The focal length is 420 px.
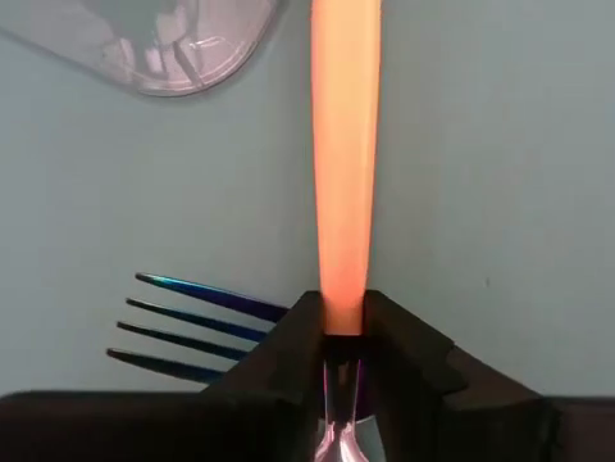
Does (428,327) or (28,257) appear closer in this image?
(428,327)

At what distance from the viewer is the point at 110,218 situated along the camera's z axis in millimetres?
115

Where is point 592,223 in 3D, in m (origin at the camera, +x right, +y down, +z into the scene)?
(0.076, -0.002, 0.111)

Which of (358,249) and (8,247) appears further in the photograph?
(8,247)

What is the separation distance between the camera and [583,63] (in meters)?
0.12

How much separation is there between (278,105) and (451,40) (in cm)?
5.3

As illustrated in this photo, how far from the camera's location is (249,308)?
0.11 m

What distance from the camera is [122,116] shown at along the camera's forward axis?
118mm

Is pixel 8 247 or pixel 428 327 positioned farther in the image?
pixel 8 247

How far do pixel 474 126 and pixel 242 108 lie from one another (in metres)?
0.07

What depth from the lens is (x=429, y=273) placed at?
111 mm

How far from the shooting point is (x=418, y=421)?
0.216ft

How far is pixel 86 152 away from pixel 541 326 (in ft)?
0.44

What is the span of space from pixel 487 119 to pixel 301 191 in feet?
0.18

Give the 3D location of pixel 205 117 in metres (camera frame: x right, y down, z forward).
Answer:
(-0.029, -0.032, 0.118)

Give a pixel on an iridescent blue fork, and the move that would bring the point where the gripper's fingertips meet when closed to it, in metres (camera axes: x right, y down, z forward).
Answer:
(212, 321), offset (-0.034, 0.004, 0.001)

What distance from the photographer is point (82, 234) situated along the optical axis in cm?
11.5

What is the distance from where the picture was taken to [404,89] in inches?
4.63
